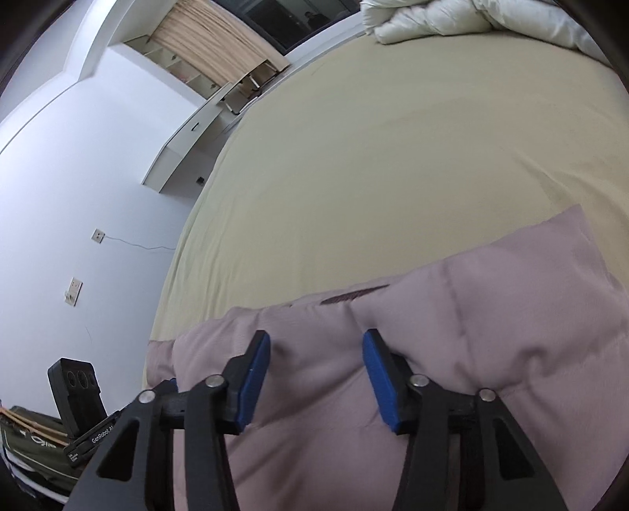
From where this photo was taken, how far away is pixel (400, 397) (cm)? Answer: 7.5
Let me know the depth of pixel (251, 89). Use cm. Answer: 204.3
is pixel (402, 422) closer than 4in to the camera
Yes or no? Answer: Yes
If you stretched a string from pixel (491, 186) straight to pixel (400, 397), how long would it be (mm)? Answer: 156
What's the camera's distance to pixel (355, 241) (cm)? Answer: 19.9
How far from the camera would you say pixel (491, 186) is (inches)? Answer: 5.2
